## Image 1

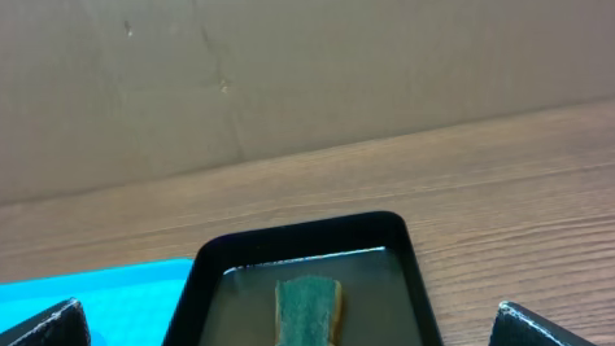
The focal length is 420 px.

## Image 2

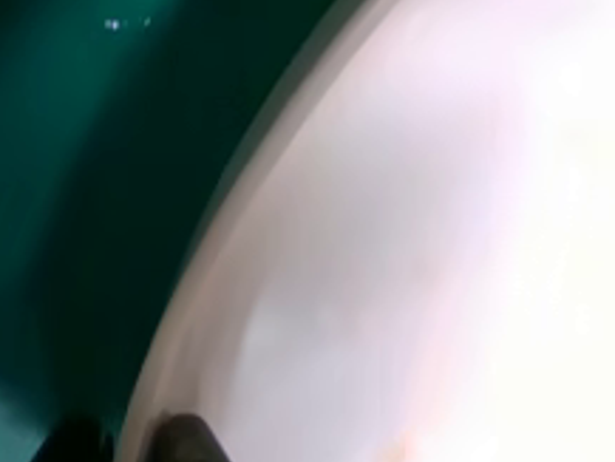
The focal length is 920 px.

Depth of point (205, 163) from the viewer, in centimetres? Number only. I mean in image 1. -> 65.9
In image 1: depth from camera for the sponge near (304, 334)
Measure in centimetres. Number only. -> 28.9
